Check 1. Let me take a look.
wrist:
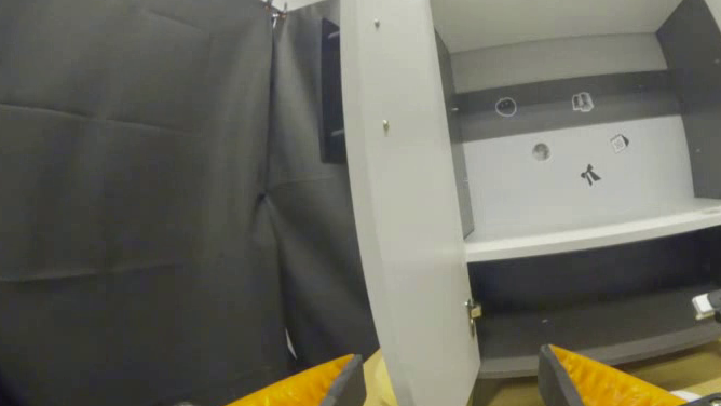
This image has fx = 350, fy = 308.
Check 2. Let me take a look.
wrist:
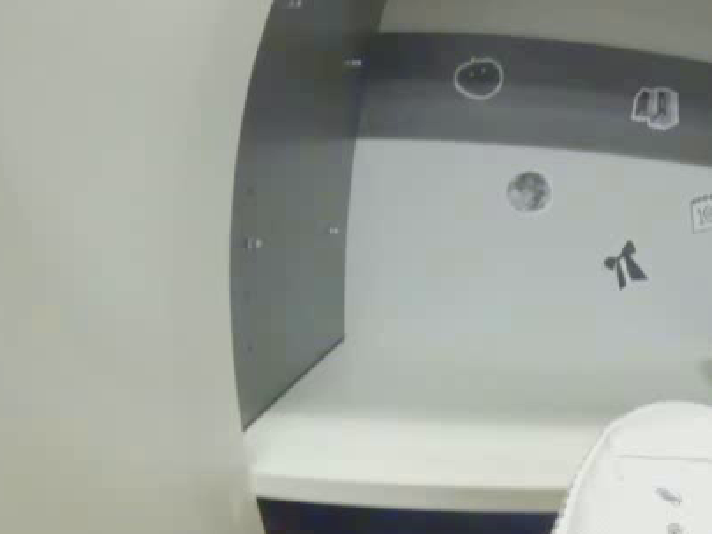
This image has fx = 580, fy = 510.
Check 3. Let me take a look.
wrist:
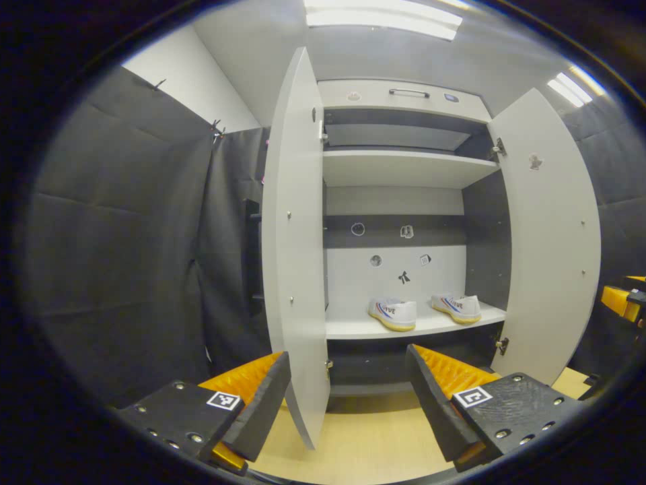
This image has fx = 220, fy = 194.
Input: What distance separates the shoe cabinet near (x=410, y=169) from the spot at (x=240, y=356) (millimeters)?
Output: 1298 mm.
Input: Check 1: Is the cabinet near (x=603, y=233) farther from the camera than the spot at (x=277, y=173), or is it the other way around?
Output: The spot at (x=277, y=173).
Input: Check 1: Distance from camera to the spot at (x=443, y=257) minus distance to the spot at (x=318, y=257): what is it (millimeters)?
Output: -590 mm.
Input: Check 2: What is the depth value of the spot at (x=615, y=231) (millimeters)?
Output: 311 mm.
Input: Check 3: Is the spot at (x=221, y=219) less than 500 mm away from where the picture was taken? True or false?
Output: False.
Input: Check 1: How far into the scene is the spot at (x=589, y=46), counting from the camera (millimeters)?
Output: 553 mm.
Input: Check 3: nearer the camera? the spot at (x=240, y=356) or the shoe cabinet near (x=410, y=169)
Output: The shoe cabinet near (x=410, y=169).
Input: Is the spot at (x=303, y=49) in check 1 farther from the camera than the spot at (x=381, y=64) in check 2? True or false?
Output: True.
